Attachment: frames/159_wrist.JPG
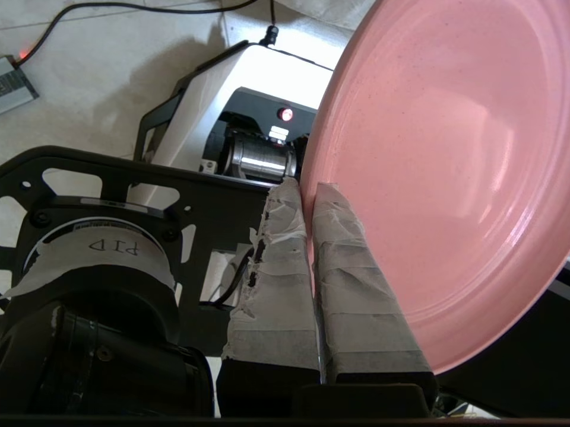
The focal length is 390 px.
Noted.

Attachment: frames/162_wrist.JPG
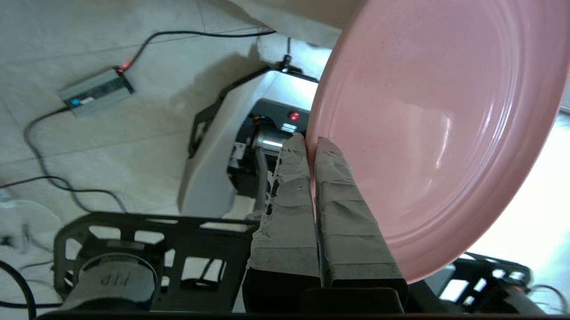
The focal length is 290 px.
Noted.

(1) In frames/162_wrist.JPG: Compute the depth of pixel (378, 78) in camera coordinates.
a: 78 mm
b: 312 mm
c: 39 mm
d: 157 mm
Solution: d
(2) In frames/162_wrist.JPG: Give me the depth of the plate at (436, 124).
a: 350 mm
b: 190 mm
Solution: b
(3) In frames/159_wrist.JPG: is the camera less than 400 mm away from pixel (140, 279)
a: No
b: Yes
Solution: b
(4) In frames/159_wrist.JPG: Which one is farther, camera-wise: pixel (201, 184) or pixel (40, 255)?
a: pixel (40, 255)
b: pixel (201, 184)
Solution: b
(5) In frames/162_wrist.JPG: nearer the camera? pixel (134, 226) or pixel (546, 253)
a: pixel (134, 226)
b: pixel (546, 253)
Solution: a
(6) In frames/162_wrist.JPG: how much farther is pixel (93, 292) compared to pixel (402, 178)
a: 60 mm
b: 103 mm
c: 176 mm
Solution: b
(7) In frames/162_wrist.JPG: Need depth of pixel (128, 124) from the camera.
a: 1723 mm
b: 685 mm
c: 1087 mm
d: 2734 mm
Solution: c
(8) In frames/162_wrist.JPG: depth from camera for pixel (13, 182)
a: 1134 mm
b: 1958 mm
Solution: a
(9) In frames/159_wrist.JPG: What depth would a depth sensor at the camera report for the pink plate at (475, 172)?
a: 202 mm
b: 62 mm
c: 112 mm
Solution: a
